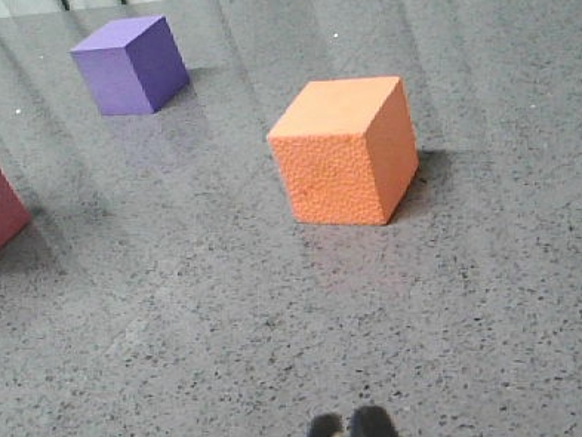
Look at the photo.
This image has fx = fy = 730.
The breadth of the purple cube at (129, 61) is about 7.9 cm.
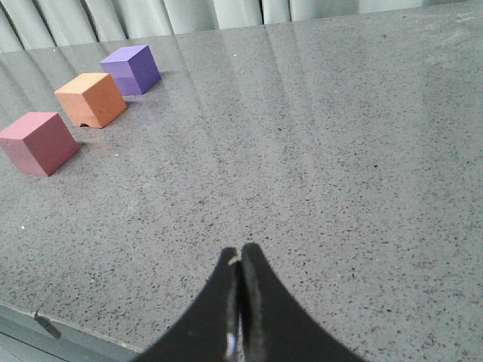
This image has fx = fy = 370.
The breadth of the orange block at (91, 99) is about 8.1 cm.
